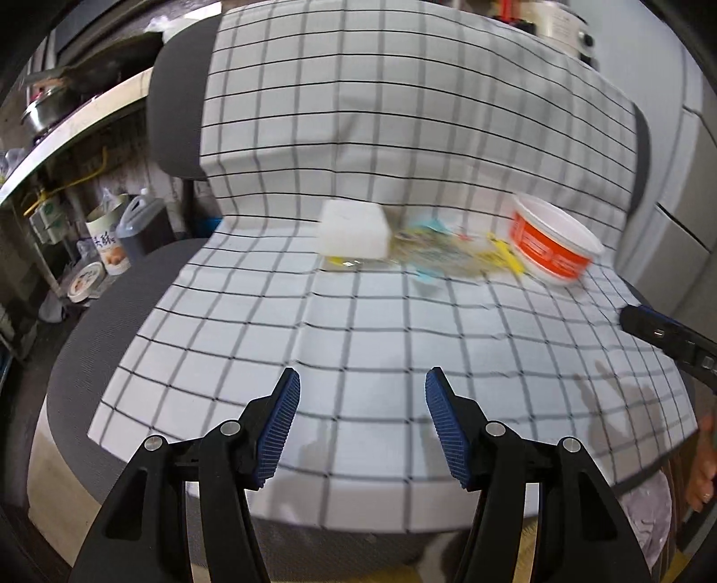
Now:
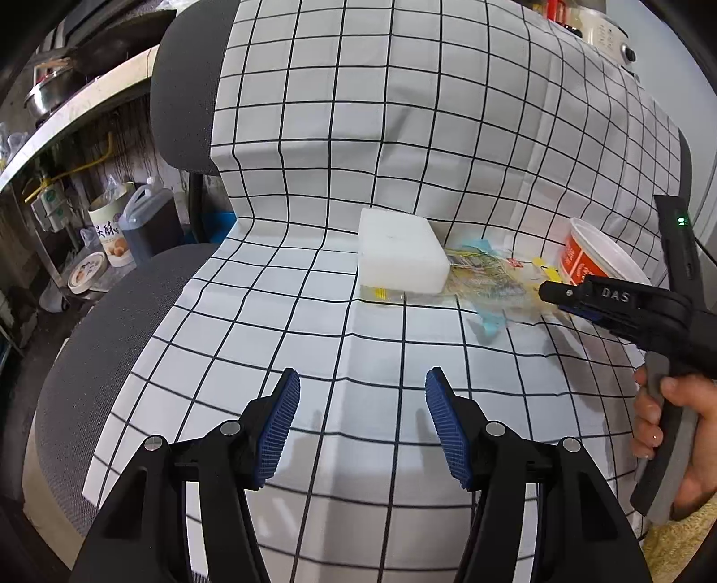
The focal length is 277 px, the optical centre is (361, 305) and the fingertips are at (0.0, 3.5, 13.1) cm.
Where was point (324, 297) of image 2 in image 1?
[294, 270]
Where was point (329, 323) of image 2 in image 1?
[296, 288]
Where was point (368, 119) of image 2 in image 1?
[324, 126]
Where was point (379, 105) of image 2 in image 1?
[332, 114]
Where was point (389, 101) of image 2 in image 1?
[340, 109]
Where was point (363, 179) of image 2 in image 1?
[324, 175]
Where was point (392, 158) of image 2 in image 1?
[346, 155]
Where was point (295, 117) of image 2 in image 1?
[267, 129]
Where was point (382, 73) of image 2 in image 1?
[333, 87]
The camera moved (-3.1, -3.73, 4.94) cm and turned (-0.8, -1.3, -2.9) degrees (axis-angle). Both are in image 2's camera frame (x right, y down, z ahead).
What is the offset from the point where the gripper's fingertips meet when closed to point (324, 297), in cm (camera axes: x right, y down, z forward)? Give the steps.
Match in image 1: (294, 270)
Lens distortion: small
With the camera's turn undone = (294, 270) rotated by (0.8, 1.3, 2.9) degrees = (302, 263)
Disparity in y = 263 - 297 = -34 px
Pixels from centre = 263 - 305 = -42 px
Depth = (focal length * move down - pixels from centre * move ahead) / disparity = (277 * (-3.73) - (-42) * 4.94) / (-34) = (-1033.21 - (-207.48)) / (-34) = -825.73 / (-34) = 24.3 cm
Right of the camera = (x - centre x) * depth / focal length = (324 - 361) * 24.3 / 277 = -3.2 cm
Down from the camera = (y - centre y) * depth / focal length = (297 - 305) * 24.3 / 277 = -0.7 cm
From the fingertips = (right, down, depth) - fingertips = (-3.2, -0.7, 24.3) - (0.0, 3.5, 13.1) = (-3.2, -4.2, 11.2) cm
Would closing now pinch that exact spot? no
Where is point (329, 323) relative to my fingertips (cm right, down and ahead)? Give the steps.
Match in image 1: (296, 288)
Lens distortion: small
With the camera's turn undone = (296, 288) rotated by (0.8, 1.3, 2.9) degrees = (304, 281)
Disparity in y = 281 - 323 = -42 px
Pixels from centre = 281 - 305 = -24 px
Depth = (focal length * move down - pixels from centre * move ahead) / disparity = (277 * (-3.73) - (-24) * 4.94) / (-42) = (-1033.21 - (-118.56)) / (-42) = -914.65 / (-42) = 21.8 cm
Right of the camera = (x - centre x) * depth / focal length = (329 - 361) * 21.8 / 277 = -2.5 cm
Down from the camera = (y - centre y) * depth / focal length = (323 - 305) * 21.8 / 277 = 1.4 cm
From the fingertips = (right, down, depth) - fingertips = (-2.5, 1.4, 21.8) - (0.0, 3.5, 13.1) = (-2.5, -2.1, 8.7) cm
Would closing now pinch that exact spot? no
